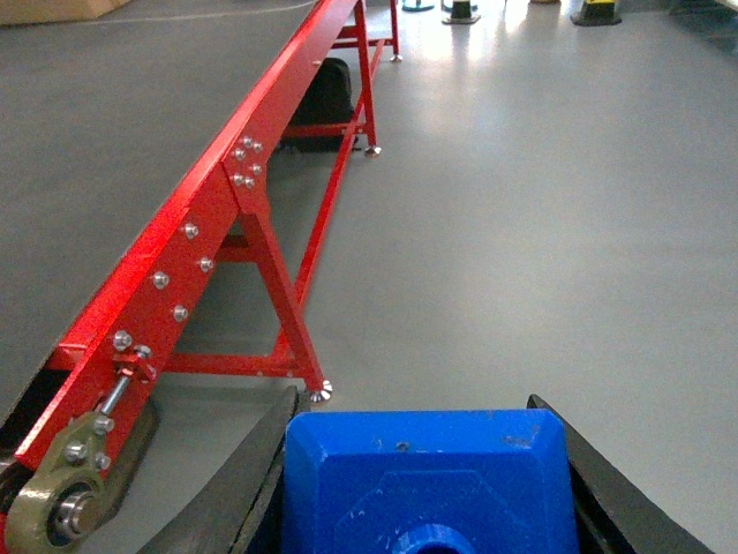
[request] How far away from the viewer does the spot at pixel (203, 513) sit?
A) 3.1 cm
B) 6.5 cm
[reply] B) 6.5 cm
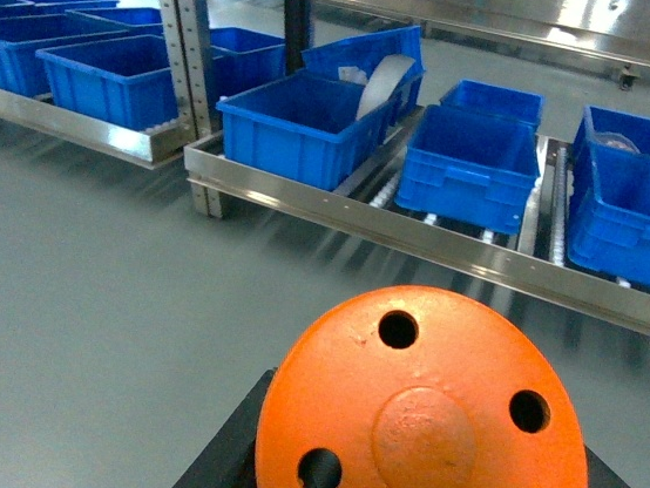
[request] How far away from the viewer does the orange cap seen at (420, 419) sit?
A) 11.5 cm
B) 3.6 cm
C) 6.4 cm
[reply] C) 6.4 cm
